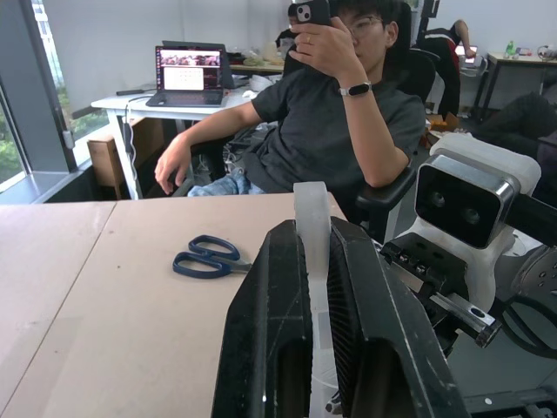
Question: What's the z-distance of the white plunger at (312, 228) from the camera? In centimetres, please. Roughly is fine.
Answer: around 9 cm

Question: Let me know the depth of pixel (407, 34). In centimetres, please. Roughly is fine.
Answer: around 92 cm

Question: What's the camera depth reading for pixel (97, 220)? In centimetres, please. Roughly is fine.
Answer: around 54 cm

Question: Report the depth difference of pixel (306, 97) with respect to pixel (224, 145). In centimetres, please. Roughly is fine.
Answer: around -15 cm

